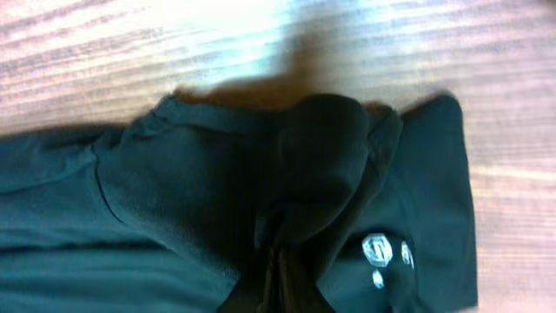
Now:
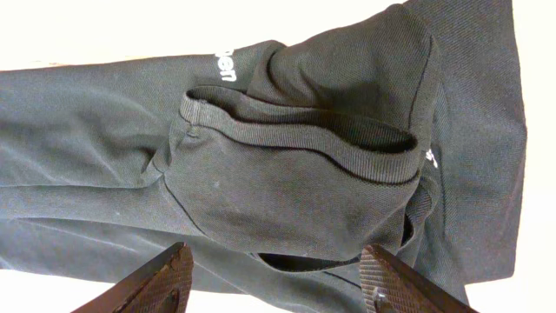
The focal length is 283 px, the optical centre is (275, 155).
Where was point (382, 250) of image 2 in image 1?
on the gripper
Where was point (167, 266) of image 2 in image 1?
on the gripper
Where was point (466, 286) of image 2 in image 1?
out of view
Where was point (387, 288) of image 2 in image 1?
on the gripper
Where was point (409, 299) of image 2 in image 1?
on the gripper
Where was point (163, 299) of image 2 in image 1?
on the gripper
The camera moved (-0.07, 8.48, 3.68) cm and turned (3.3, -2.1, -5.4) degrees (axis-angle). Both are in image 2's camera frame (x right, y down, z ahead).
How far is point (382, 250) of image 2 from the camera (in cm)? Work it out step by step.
In image 1: it moves with the camera, so can't triangulate
Estimated depth ≈ 8.3 cm
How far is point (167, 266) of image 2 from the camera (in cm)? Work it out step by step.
In image 1: it moves with the camera, so can't triangulate
Estimated depth ≈ 7.6 cm
